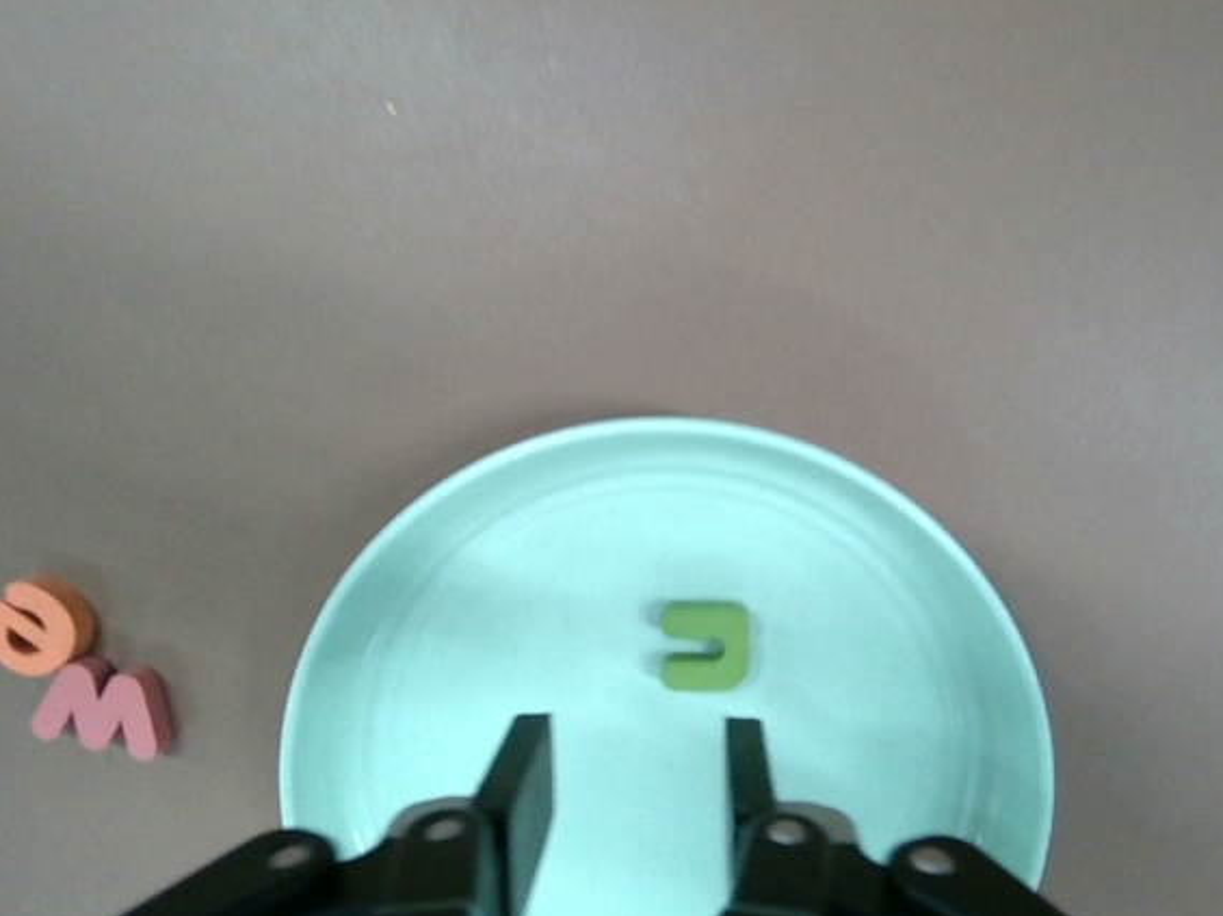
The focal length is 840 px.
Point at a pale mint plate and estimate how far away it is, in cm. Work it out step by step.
Position in the image: (514, 592)
Edges: (283, 800), (998, 601)
Size in the image = √((998 − 283)² + (800 − 601)²) = 742 px
Physical size ≈ 18.9 cm
Depth = focal length × physical size / size in the image = 840 × 18.9 / 742 = 21.4 cm
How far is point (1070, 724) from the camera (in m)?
0.238
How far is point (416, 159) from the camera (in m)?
0.220
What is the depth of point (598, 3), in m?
0.215
